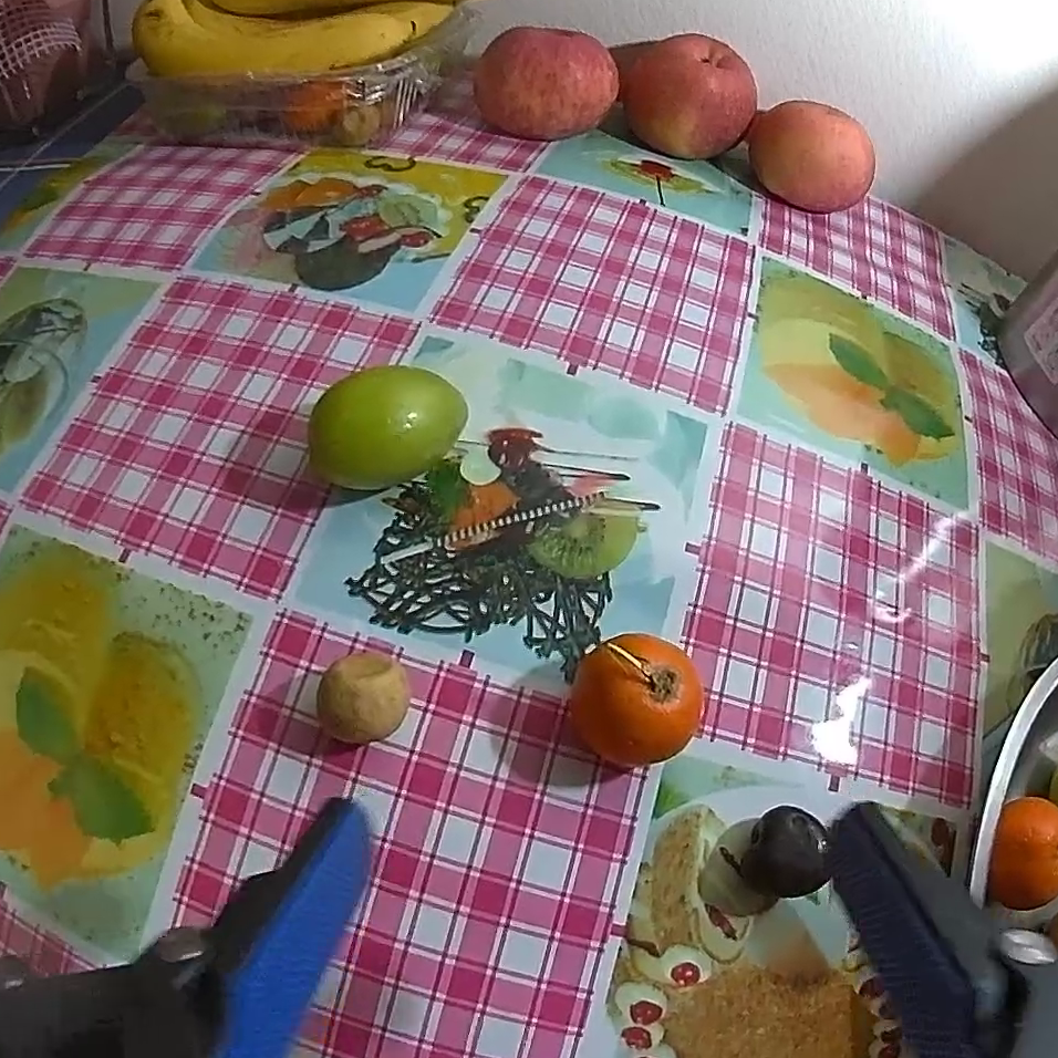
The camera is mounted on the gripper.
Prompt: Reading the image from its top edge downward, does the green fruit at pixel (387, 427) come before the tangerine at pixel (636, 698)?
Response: yes

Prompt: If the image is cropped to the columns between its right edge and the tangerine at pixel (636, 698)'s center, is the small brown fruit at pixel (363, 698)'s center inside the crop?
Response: no

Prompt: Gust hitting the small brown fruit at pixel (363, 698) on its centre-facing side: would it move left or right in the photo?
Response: left

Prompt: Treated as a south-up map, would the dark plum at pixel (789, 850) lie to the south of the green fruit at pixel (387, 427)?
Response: no

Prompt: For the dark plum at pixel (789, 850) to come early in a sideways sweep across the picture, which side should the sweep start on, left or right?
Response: right

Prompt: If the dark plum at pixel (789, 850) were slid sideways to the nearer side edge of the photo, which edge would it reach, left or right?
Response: right

